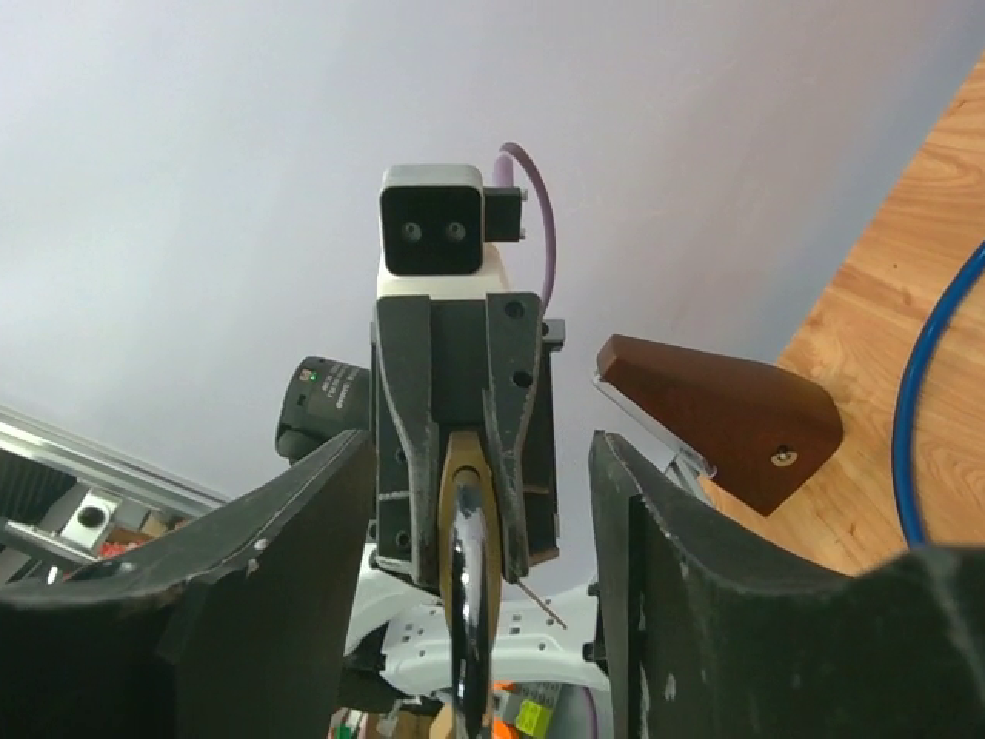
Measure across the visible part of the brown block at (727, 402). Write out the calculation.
True size ≈ 17.7 cm
Opposite edges: (651, 340), (815, 473)
Apparent size = sqrt((815 - 651)^2 + (473 - 340)^2) = 211 px
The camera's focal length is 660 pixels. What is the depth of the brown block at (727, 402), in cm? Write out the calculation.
Depth = focal length * true size / apparent size = 660 * 17.7 / 211 = 55.4 cm
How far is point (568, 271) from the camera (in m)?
0.697
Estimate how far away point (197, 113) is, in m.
0.628
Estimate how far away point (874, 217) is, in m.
0.627
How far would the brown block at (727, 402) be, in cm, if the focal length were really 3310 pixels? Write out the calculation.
Depth = focal length * true size / apparent size = 3310 * 17.7 / 211 = 277.7 cm
